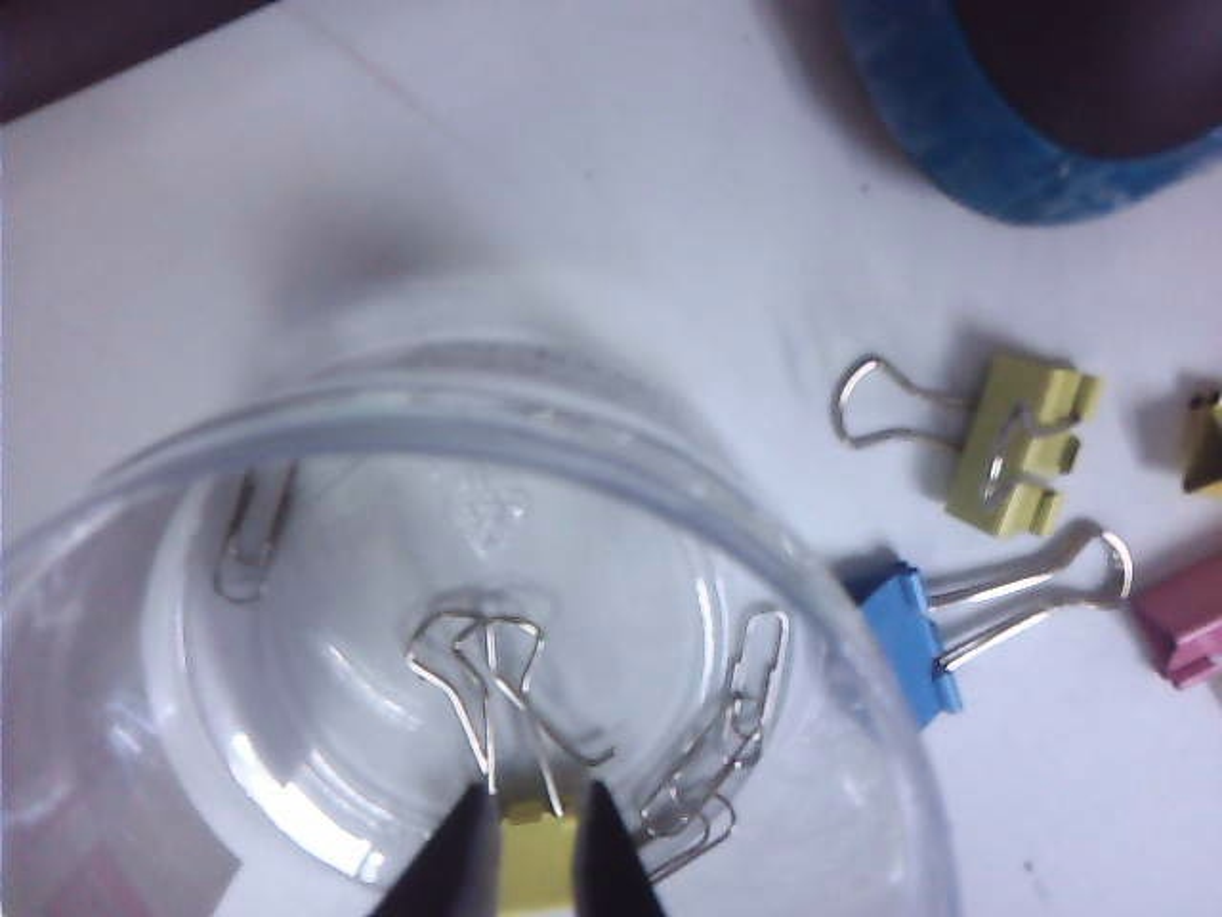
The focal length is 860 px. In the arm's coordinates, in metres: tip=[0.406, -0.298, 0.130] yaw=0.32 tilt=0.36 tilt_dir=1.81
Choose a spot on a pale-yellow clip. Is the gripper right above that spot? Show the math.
Pale-yellow clip: pixel (533, 860)
Where the gripper would land: (560, 660)
Offset right in the image: about -0.003 m
Offset up in the image: about -0.028 m
Image right, in the arm's axes = (cos(yaw), sin(yaw)) = (cos(0.32), sin(0.32)) = (0.949, 0.315)
Image up, in the arm's axes = (-sin(yaw), cos(yaw)) = (-0.315, 0.949)
Move = offset right * image right + offset up * image up = -0.003 * (0.949, 0.315) + (-0.028) * (-0.315, 0.949) = (0.006, -0.028) m
Goal = tip + move = (0.406, -0.298) + (0.006, -0.028) = (0.412, -0.326) m
Length of the move = sqrt(0.006^2 + (-0.028)^2) = 0.029 m
Lined up (within 0.02 m)? 0.029 >= 0.02, so no
